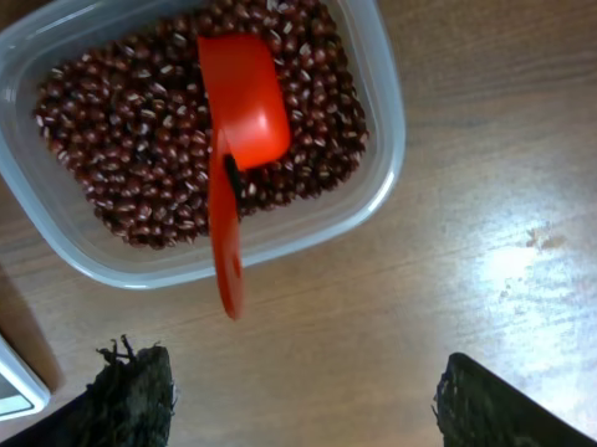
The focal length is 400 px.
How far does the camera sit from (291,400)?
309 mm

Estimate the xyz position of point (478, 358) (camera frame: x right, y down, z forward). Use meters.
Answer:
(0.130, 0.097, 0.286)

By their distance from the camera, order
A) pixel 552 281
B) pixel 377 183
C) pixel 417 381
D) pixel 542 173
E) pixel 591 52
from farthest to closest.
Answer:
1. pixel 417 381
2. pixel 552 281
3. pixel 542 173
4. pixel 591 52
5. pixel 377 183

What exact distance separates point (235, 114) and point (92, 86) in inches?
2.72

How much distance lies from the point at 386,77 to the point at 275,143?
2.05 inches

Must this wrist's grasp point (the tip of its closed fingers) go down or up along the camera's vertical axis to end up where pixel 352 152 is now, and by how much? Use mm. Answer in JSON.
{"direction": "up", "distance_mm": 67}

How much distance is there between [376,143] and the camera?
0.545ft

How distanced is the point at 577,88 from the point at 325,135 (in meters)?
0.146

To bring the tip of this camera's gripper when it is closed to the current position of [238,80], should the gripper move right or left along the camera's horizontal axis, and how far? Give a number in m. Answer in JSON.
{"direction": "left", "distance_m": 0.026}

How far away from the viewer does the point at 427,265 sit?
0.847 ft

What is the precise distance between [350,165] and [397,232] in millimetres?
82

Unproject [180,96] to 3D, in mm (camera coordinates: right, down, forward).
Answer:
(-51, -55, 176)

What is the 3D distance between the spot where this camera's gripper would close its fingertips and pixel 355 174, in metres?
0.108

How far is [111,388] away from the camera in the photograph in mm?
72

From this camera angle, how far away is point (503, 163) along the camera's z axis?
0.229 meters

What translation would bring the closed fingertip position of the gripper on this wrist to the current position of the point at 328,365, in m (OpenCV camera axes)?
(0.020, 0.069, 0.200)

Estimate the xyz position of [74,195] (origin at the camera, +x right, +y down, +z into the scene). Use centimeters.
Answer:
(-10.3, -1.3, 18.7)

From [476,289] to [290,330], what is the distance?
12.9cm

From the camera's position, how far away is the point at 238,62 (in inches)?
6.16

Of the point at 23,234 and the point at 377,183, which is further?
the point at 23,234

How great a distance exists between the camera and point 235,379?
0.303m

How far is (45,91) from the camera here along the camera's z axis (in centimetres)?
17.2

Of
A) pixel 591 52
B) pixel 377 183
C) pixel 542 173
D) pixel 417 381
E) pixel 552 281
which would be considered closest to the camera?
pixel 377 183

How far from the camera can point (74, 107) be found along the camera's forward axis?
0.175 metres

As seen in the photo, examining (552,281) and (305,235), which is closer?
(305,235)

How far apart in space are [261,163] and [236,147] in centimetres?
1.9

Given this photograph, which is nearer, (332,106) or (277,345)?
(332,106)
